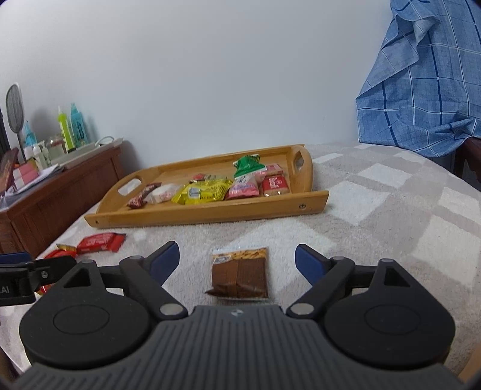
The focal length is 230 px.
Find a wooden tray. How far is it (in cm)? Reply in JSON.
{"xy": [210, 211], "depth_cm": 27.5}
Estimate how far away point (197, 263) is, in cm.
22.2
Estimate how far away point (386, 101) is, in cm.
55.8
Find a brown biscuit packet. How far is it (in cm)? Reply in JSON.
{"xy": [239, 273], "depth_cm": 18.3}
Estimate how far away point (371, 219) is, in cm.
22.6
